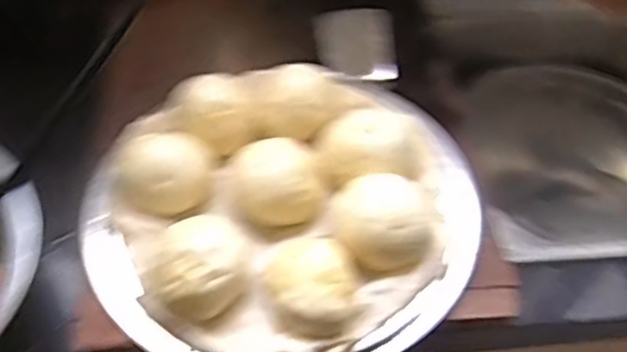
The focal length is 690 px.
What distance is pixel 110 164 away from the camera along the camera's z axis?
63.9cm

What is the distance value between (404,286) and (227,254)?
0.505 feet

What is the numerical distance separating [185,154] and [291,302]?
7.24 inches

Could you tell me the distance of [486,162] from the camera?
0.872 meters

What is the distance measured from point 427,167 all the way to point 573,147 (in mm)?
411

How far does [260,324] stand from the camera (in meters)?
0.568

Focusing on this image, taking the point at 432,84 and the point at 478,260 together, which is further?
the point at 432,84

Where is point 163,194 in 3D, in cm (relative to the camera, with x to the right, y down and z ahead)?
(-13.7, 1.7, 63.2)

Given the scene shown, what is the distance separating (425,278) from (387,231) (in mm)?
55

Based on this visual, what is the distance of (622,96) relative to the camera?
96.0 centimetres

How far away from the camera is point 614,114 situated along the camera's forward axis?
0.968 metres

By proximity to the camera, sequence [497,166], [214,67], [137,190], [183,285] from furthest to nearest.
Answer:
[497,166]
[214,67]
[137,190]
[183,285]

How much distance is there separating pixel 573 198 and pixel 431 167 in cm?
32.5

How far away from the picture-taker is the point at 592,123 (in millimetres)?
976

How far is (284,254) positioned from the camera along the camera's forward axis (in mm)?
600

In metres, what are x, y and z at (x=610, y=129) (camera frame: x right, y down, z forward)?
(0.421, -0.066, 0.969)

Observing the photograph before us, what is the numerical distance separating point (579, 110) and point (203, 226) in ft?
2.074

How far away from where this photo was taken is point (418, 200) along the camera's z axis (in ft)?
2.031

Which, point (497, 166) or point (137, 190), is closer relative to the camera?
point (137, 190)

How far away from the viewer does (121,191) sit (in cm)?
63.4

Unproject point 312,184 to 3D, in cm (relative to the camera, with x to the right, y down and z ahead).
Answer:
(-0.1, 0.8, 62.5)

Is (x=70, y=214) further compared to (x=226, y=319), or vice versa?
(x=70, y=214)

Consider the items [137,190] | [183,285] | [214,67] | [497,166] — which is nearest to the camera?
[183,285]
